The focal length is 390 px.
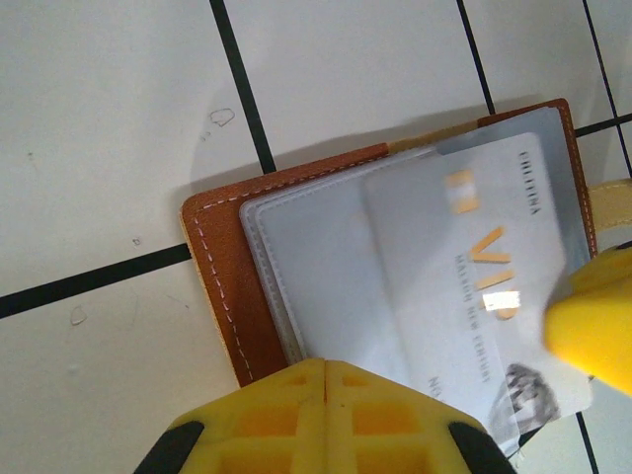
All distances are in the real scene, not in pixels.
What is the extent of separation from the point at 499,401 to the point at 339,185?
0.078 m

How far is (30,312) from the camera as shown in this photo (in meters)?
0.076

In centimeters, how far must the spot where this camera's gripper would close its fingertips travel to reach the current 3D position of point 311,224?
3.8

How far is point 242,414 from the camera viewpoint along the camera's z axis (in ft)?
0.227

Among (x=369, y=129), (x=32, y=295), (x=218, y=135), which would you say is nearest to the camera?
(x=32, y=295)

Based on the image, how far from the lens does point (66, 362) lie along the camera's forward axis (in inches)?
3.06

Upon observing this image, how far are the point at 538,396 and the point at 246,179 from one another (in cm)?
10.7

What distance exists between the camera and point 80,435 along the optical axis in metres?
0.078

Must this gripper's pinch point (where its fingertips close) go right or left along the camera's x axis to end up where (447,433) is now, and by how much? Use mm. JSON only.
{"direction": "right", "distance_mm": 20}

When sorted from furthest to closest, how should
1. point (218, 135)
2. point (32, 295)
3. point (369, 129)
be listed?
point (369, 129) → point (218, 135) → point (32, 295)

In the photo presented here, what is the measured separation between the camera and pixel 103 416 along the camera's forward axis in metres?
0.080

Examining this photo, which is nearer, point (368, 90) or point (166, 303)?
point (166, 303)

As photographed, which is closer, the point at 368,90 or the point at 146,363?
the point at 146,363

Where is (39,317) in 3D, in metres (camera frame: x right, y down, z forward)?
(-0.054, 0.015, 0.077)

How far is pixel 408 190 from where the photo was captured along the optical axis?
0.104m

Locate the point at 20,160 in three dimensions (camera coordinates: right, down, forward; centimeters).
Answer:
(-5.9, -1.6, 7.8)

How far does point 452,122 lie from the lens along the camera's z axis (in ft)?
0.460

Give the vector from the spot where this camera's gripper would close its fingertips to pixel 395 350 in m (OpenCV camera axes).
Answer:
(0.020, -0.005, 0.008)

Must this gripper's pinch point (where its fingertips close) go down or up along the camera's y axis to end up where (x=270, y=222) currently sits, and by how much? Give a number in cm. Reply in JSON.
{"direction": "up", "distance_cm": 3.8}

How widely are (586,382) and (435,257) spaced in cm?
6.8

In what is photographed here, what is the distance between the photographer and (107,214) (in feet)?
0.276

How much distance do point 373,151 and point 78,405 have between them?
0.096 meters

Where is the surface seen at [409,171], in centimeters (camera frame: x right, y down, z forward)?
(2.5, -1.8, 10.4)

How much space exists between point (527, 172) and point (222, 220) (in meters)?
0.088

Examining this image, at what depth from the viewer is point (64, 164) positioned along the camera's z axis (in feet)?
0.267

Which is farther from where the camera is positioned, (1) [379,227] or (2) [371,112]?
(2) [371,112]
